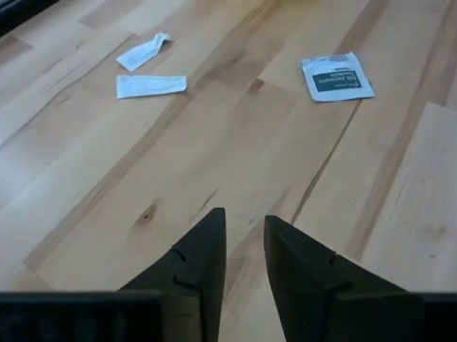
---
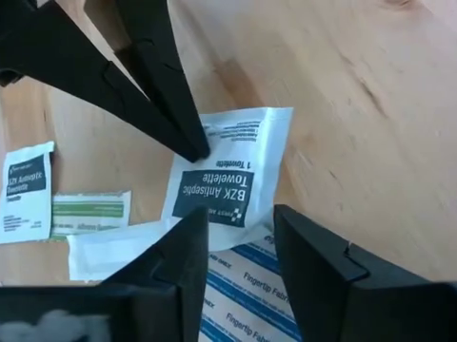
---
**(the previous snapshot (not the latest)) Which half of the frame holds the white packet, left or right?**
Right

